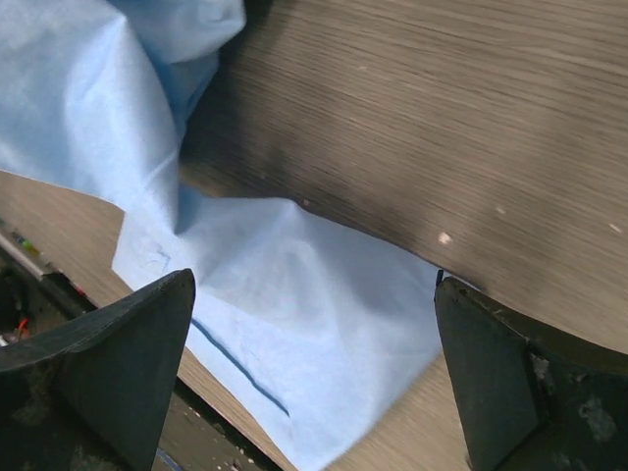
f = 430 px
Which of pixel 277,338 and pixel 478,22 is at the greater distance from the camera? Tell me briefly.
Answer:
I'd go with pixel 277,338.
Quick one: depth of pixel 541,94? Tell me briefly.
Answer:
177 mm from the camera.
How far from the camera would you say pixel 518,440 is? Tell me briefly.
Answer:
Maybe 87 mm.
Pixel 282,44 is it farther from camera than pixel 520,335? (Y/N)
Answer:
Y
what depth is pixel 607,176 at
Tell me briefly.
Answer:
About 169 mm.
